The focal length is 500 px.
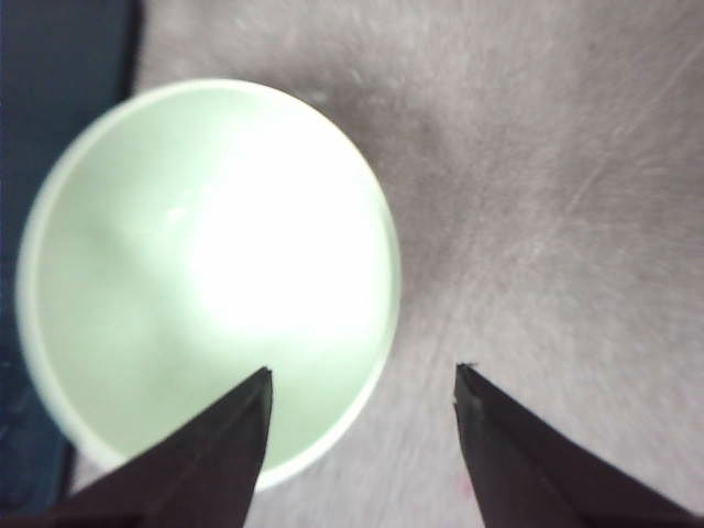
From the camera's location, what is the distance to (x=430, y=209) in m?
0.207

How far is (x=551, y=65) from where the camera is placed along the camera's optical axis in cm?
20.0

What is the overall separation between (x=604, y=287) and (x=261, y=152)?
0.145 m

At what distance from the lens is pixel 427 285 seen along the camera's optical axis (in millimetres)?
206

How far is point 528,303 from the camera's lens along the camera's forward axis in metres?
0.198

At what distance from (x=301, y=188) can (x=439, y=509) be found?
14.3 cm

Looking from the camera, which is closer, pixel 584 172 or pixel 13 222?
pixel 584 172

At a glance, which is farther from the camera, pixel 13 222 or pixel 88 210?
pixel 13 222

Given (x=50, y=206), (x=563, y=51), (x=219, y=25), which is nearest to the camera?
(x=50, y=206)

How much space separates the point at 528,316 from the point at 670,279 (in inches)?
2.09

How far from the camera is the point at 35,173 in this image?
239 mm

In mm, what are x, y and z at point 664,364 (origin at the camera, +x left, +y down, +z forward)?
(-114, 38, 188)

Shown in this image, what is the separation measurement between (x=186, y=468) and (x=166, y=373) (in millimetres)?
144

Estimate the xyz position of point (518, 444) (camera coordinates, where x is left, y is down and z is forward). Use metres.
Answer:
(-0.027, 0.031, 0.085)

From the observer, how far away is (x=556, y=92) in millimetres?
199

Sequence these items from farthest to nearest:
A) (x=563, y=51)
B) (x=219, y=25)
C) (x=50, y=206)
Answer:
(x=219, y=25) → (x=563, y=51) → (x=50, y=206)

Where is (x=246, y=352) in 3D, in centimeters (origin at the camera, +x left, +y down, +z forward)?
(5.1, 4.0, 22.0)

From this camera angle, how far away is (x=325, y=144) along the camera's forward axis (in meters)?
0.175

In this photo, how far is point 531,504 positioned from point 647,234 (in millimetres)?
146

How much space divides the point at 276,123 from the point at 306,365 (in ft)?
0.327

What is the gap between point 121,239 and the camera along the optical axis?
20.7 centimetres

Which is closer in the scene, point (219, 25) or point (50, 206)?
point (50, 206)

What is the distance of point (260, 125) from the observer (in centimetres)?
18.5
